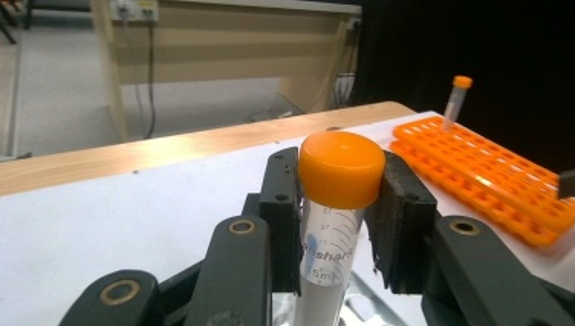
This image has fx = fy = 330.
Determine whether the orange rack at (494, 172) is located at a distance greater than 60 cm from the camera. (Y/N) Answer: N
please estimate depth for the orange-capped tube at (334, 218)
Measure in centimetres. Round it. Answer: 9 cm
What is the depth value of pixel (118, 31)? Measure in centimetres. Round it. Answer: 134 cm
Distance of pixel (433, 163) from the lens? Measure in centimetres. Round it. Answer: 46 cm
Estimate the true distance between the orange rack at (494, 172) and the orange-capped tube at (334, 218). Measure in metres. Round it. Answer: 0.41 m
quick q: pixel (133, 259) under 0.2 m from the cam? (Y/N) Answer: N
